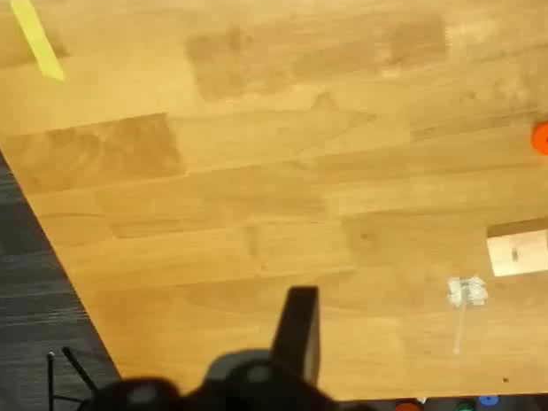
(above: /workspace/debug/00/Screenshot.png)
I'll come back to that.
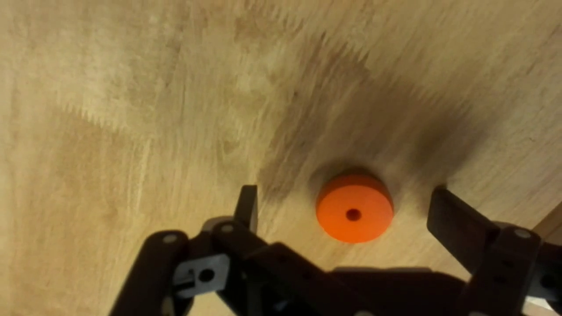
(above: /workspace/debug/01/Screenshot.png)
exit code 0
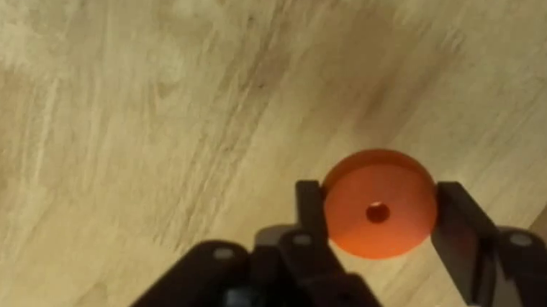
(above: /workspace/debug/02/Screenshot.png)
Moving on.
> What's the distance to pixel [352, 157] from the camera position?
16.2 centimeters.
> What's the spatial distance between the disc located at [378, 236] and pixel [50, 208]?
14.3 centimeters.
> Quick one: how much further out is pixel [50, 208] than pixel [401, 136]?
3.0 centimeters.
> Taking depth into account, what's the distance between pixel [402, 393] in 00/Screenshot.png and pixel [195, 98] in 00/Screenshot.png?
47.7 centimeters.
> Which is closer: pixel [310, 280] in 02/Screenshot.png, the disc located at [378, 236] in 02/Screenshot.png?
Pixel [310, 280] in 02/Screenshot.png.
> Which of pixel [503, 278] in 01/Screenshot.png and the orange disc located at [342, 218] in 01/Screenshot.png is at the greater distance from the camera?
The orange disc located at [342, 218] in 01/Screenshot.png.
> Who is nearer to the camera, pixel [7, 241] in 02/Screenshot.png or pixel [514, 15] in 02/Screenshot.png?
Pixel [514, 15] in 02/Screenshot.png.
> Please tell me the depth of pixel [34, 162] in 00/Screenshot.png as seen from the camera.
84.6 centimeters.
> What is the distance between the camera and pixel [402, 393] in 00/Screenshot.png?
87.3 centimeters.
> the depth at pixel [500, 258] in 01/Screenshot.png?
9.1 centimeters.
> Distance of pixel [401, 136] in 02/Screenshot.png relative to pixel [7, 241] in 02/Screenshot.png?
17.8 centimeters.
